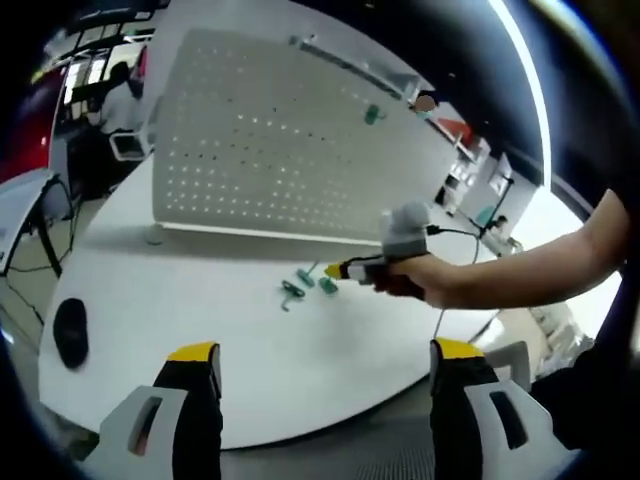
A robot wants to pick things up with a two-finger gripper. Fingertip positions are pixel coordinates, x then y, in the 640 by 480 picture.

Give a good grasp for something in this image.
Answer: [[285, 300], [296, 283]]

